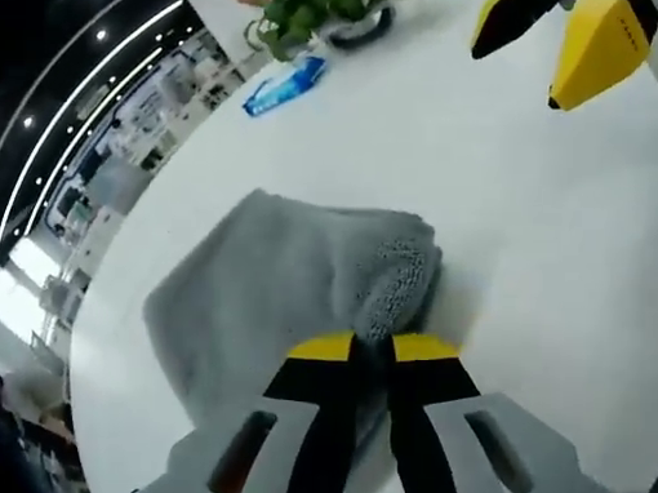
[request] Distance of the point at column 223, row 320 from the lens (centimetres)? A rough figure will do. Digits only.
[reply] 16
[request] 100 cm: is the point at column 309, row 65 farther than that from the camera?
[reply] no
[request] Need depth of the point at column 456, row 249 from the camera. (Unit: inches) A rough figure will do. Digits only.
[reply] 6
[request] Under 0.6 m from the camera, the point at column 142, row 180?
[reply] no
